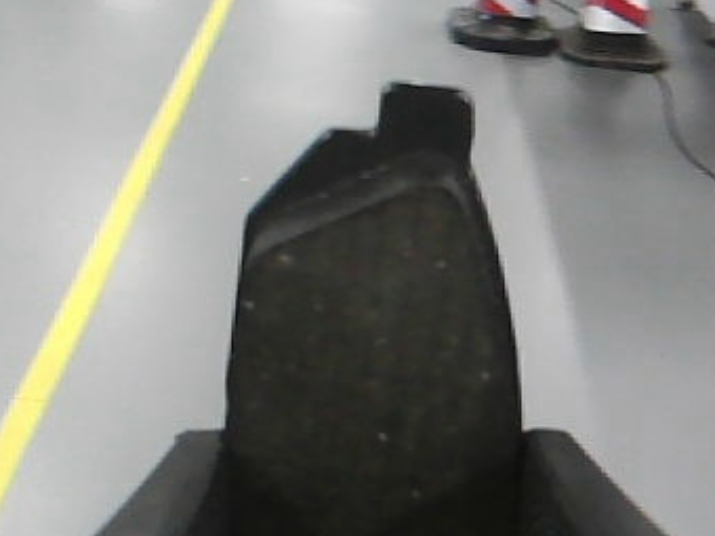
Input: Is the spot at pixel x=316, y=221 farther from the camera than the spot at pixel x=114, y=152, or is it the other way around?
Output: The spot at pixel x=114, y=152
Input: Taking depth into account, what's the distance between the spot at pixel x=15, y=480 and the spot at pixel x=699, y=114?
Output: 2.42 m
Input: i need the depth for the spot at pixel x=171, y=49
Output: 3.27 m
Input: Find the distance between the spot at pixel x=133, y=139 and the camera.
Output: 2.66 m
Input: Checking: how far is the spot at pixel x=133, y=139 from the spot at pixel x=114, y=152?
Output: 0.09 m
